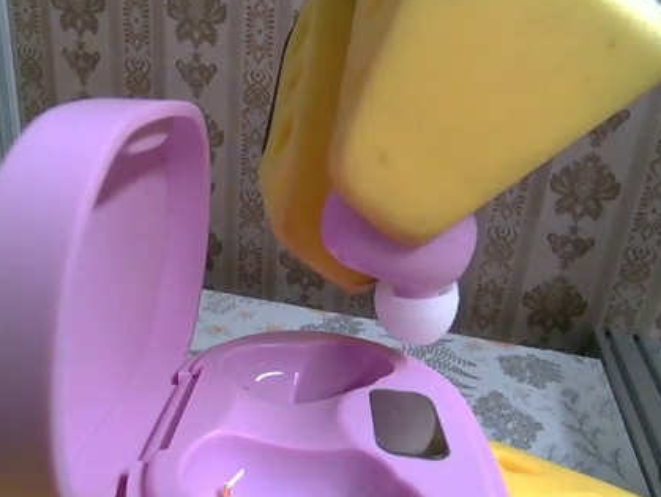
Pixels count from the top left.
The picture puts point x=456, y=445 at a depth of 6.9 centimeters.
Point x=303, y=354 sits 9.3 centimeters from the camera.
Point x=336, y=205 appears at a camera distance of 7.8 centimeters.
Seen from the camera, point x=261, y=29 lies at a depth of 64.0 centimeters.
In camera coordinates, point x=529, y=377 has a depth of 59.1 centimeters.
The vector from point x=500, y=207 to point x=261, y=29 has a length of 31.5 centimeters.
